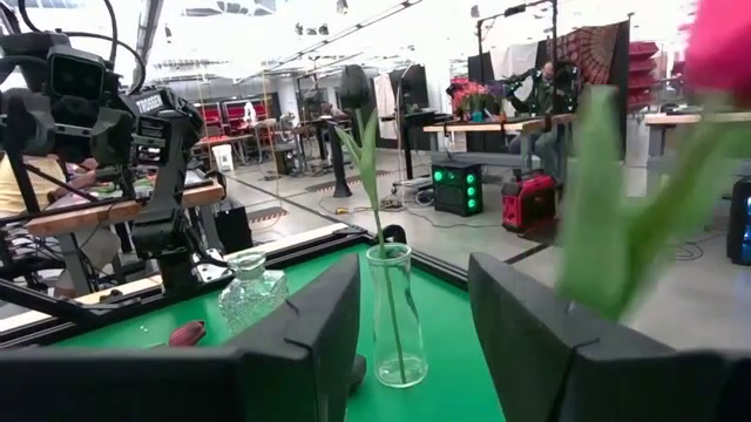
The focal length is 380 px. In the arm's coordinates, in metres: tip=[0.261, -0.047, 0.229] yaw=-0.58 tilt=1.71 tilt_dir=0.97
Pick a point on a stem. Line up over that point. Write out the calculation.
Stem: pixel (610, 211)
Going straight down, the gripper lands: below the picture
Gap right in the picture: about 0.050 m
Gap up in the picture: about -0.013 m, ignoring height (the point only appears above the landing spot because of the viewpoint)
Picture right, in the arm's axes = (cos(yaw), sin(yaw)) = (cos(-0.58), sin(-0.58)) = (0.836, -0.548)
Picture up, in the arm's axes = (-sin(yaw), cos(yaw)) = (0.548, 0.836)
Move = gap right * picture right + gap up * picture up = 0.050 * (0.836, -0.548) + (-0.013) * (0.548, 0.836) = (0.035, -0.038) m
Target = tip + move = (0.261, -0.047) + (0.035, -0.038) = (0.296, -0.085) m
Distance to move = sqrt(0.035^2 + (-0.038)^2) = 0.052 m
Lined up already (within 0.02 m)? 0.052 >= 0.02, so no
